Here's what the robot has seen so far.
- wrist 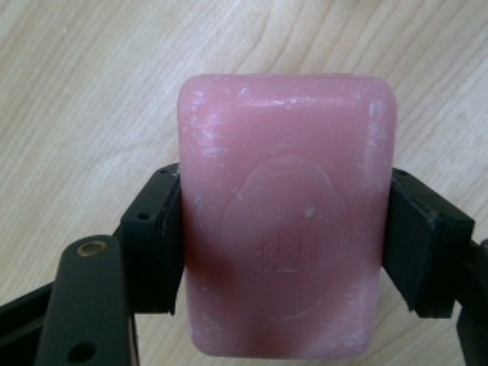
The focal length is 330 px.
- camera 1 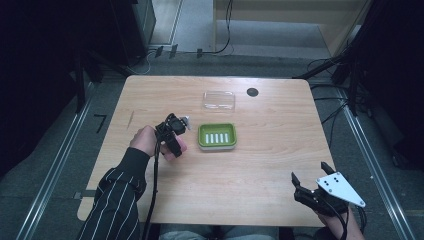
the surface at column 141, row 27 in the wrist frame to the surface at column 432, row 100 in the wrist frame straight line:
117 mm
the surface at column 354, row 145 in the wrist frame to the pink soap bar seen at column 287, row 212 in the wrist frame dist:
21 mm
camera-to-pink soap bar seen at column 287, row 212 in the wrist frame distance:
74 mm
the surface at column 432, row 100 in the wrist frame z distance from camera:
129 mm
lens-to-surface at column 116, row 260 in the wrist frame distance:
64 mm
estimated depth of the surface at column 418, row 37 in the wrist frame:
124 mm
